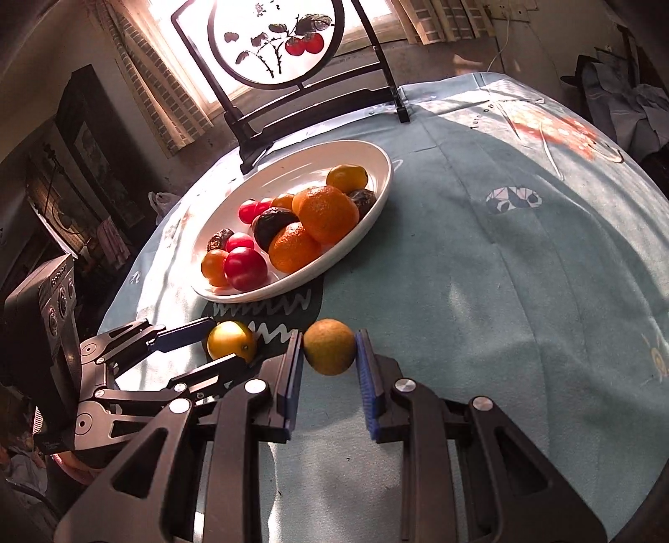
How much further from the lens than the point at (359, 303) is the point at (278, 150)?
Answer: The point at (278, 150) is farther by 32.1 centimetres.
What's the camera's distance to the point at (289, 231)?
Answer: I'd say 20.2 centimetres.
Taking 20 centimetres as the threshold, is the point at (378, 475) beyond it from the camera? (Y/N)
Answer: N
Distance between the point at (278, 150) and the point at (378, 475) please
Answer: Around 56.4 centimetres, point to point.
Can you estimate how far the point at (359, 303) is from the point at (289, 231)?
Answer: Just about 7.9 centimetres.
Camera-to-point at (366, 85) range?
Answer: Maybe 86.0 centimetres.
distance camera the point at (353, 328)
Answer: 17.3 centimetres.
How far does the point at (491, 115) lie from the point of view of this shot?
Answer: The point at (491, 115) sits about 26.8 centimetres away.
